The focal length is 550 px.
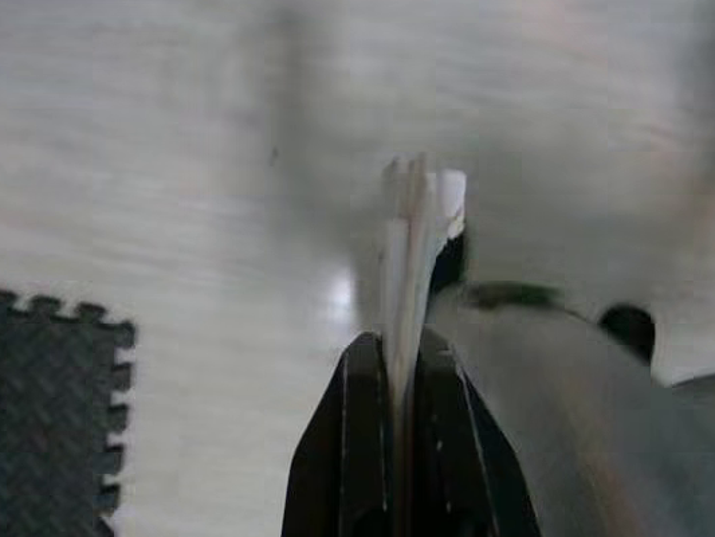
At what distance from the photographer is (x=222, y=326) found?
2.032 ft

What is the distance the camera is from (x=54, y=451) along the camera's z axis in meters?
0.650

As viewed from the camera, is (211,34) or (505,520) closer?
(505,520)

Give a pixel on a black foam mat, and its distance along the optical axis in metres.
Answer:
[15, 449], 0.646 metres

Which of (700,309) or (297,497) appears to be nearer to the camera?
(297,497)

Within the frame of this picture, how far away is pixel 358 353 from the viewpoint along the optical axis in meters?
0.091

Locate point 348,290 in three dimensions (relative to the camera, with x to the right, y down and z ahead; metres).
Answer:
(-0.010, 0.024, 0.596)

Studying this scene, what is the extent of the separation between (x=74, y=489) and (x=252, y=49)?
1.815 feet

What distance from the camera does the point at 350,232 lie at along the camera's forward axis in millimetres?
582

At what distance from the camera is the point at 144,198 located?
588 millimetres

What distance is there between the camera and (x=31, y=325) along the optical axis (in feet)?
2.034

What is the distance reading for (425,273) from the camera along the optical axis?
92mm

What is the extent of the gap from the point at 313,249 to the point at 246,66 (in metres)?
0.202

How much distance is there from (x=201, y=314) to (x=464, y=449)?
57.6cm

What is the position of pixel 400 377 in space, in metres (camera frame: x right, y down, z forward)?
(0.007, 0.017, 0.087)

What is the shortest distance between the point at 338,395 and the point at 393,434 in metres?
0.010

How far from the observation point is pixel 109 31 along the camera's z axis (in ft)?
1.856

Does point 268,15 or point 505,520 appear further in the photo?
point 268,15
